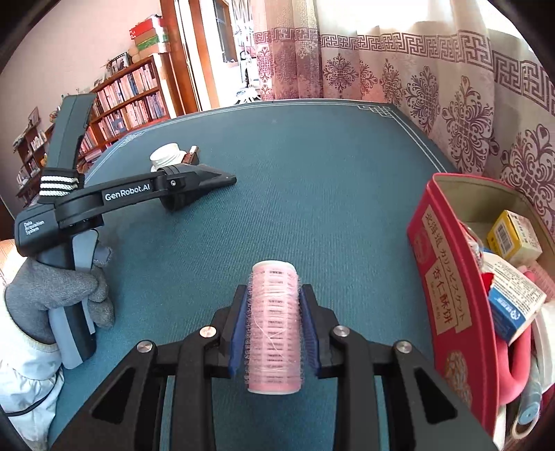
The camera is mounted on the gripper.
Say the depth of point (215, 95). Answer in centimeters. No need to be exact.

206 cm

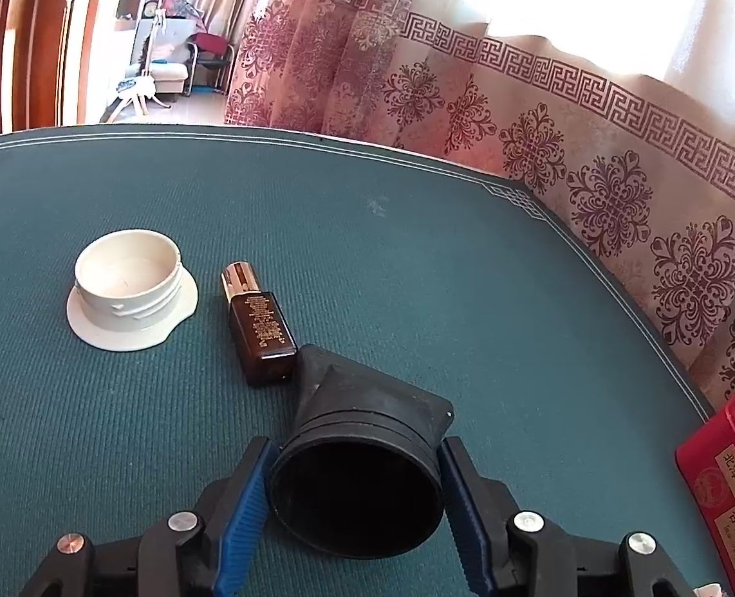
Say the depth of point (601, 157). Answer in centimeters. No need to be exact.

40 cm

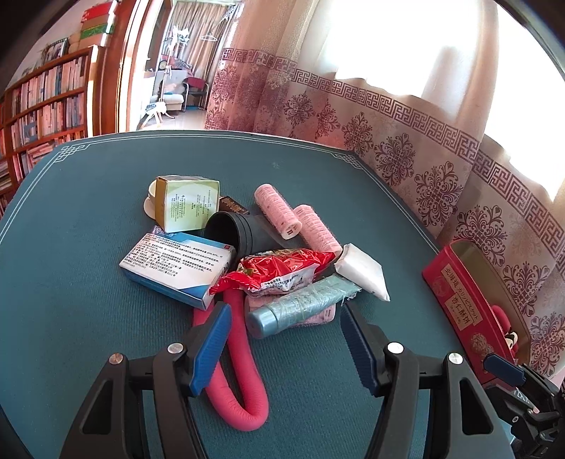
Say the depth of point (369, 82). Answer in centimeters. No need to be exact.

43 cm

